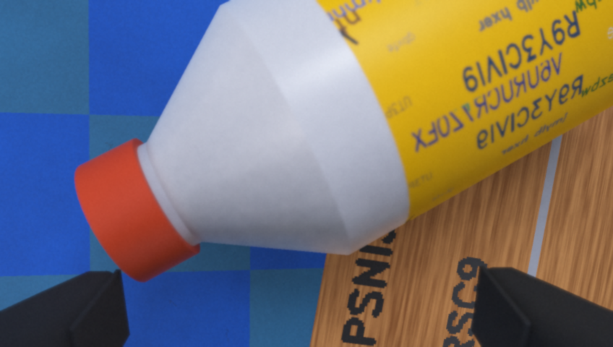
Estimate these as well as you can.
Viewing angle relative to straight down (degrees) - 9 degrees
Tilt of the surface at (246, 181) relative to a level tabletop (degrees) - 36 degrees
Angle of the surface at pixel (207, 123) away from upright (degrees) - 50 degrees
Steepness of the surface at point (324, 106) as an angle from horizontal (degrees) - 4 degrees
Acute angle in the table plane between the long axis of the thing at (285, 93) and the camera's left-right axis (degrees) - 28 degrees
